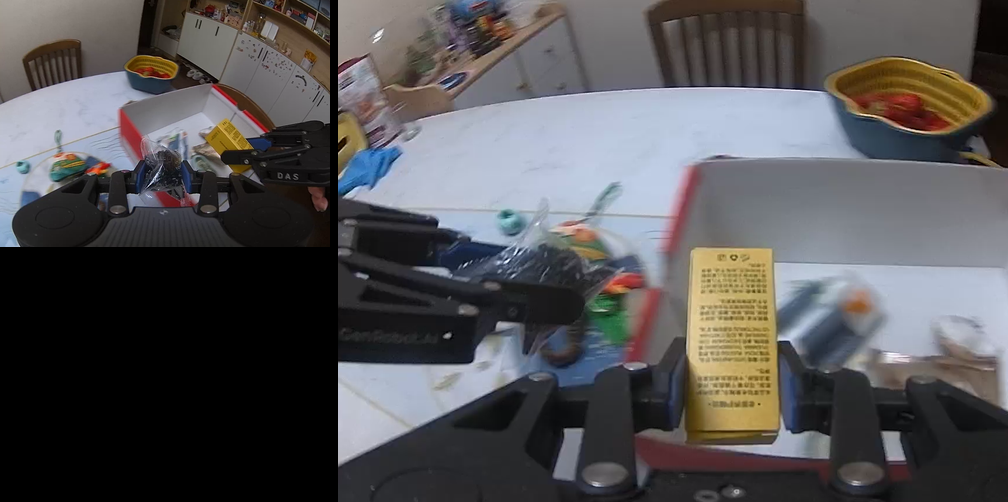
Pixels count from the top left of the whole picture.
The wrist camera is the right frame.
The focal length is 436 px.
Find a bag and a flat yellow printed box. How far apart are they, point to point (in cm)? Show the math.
Bag: at (534, 261), depth ~ 18.0 cm
Flat yellow printed box: at (731, 329), depth ~ 13.2 cm
Gap across the image ~ 9.1 cm
Depth gap = 18.0 - 13.2 = 4.8 cm
Distance = sqrt(gap across the image**2 + depth gap**2) = sqrt(9.1**2 + 4.8**2) = 10.3 cm
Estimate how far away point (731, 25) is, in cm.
116.0
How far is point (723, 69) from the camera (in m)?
1.256
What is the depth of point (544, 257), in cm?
18.2
